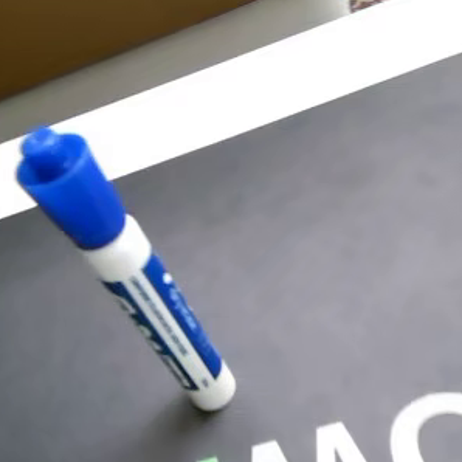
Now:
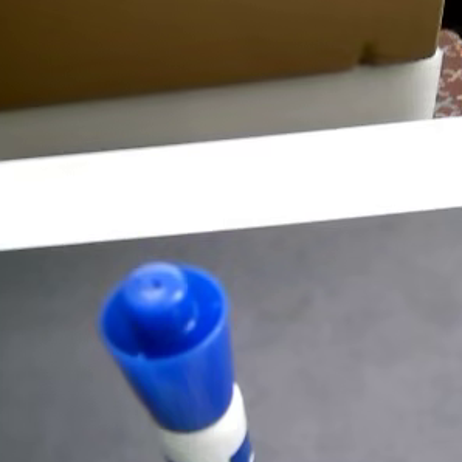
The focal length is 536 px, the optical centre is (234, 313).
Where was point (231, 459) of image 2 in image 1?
[144, 270]
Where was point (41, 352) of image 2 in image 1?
[35, 290]
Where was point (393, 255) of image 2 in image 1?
[305, 144]
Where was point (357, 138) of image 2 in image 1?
[266, 55]
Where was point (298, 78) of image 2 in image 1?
[215, 17]
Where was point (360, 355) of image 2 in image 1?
[286, 228]
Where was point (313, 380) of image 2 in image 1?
[251, 256]
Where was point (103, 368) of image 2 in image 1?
[85, 289]
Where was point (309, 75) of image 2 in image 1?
[224, 11]
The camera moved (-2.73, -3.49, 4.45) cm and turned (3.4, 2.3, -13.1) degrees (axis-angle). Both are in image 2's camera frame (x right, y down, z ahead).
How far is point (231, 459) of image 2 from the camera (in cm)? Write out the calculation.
Match in image 1: (144, 270)
Lens distortion: small
Without the rotation = (144, 270) rotated by (-3.4, -2.3, 13.1) degrees = (131, 280)
Parallax in y = 280 - 459 = -179 px
Pixels from centre = 280 - 313 = -33 px
Depth = (focal length × move down - pixels from centre × move ahead) / parallax = (536 × (-3.49) - (-33) × 4.45) / (-179) = (-1870.64 - (-146.85)) / (-179) = -1723.79 / (-179) = 9.6 cm
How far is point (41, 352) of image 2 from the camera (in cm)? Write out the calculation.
Match in image 1: (35, 290)
Lens distortion: small
Without the rotation = (35, 290) rotated by (-3.4, -2.3, 13.1) degrees = (18, 274)
Parallax in y = 274 - 352 = -78 px
Pixels from centre = 274 - 313 = -39 px
Depth = (focal length × move down - pixels from centre × move ahead) / parallax = (536 × (-3.49) - (-39) × 4.45) / (-78) = (-1870.64 - (-173.55)) / (-78) = -1697.09 / (-78) = 21.8 cm
